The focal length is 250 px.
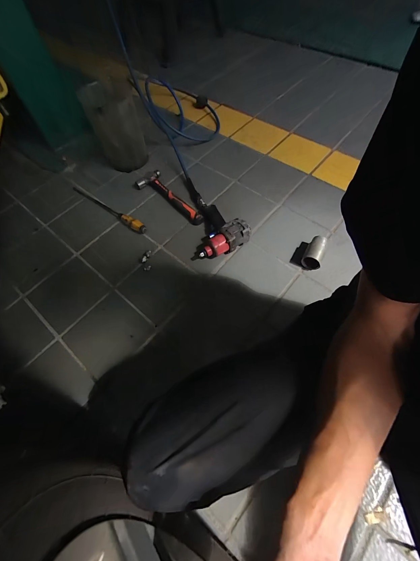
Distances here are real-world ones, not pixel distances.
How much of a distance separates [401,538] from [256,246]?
740mm

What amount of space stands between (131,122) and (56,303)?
0.73m

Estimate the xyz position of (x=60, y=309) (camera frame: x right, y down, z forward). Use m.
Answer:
(-0.460, 0.087, 0.755)

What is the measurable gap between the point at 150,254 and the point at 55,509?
680mm

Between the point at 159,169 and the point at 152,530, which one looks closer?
the point at 152,530

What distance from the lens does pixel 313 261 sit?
28.81 inches

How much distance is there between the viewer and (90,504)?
262mm

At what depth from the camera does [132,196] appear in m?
0.96

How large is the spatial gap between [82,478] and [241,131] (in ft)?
4.16

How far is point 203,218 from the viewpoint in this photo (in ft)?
2.82

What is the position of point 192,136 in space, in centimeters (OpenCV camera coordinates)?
(-7.5, -63.7, 108.6)

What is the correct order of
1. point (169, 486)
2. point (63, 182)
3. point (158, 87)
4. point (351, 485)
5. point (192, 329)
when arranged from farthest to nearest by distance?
point (158, 87) → point (63, 182) → point (192, 329) → point (169, 486) → point (351, 485)

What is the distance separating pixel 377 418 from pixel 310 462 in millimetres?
82

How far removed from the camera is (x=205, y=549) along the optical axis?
358mm

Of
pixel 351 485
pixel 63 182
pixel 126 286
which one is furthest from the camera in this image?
pixel 63 182

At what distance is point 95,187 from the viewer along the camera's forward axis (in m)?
1.01

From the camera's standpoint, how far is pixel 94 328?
0.76 meters

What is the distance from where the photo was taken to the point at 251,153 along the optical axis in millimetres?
1073

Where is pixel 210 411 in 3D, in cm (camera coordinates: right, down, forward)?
(0.1, 16.5, 31.1)

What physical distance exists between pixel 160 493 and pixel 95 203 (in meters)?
0.95

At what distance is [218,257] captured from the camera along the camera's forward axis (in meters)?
0.80

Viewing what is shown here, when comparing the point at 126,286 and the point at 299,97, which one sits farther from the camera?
the point at 299,97
